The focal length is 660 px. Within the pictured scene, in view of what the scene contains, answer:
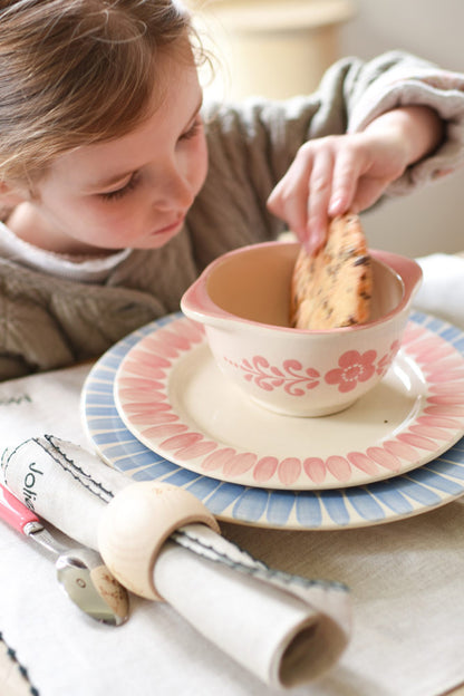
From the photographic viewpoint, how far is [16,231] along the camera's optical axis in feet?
2.95

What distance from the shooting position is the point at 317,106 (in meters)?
1.05

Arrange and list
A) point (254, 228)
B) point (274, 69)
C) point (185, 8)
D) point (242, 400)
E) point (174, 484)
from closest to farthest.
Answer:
point (174, 484), point (242, 400), point (185, 8), point (254, 228), point (274, 69)

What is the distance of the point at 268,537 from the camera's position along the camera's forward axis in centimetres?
45

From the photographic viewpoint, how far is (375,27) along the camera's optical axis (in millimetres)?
1840

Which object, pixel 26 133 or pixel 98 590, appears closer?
pixel 98 590

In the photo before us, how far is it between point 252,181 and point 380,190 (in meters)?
0.36

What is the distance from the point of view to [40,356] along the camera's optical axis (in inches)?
32.6

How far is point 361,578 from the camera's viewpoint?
16.4 inches

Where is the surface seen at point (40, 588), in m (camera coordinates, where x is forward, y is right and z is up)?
(0.42, -0.12, -0.15)

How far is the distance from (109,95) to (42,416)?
0.30 m

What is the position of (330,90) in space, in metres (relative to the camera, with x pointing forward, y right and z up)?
(1.04, 0.16, 0.41)

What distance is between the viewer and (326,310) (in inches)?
20.9

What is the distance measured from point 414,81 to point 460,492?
590 millimetres

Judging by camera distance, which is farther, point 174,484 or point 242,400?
point 242,400

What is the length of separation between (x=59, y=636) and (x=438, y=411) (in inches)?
12.6

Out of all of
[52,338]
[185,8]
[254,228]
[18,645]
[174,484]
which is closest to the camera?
[18,645]

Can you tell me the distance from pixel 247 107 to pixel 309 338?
69cm

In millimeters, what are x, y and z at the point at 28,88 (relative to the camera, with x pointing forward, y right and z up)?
(584, -181, 230)

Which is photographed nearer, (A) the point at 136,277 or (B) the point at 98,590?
(B) the point at 98,590

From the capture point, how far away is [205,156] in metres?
0.79

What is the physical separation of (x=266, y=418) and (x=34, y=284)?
1.39 feet

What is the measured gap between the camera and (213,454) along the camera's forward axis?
0.49 m
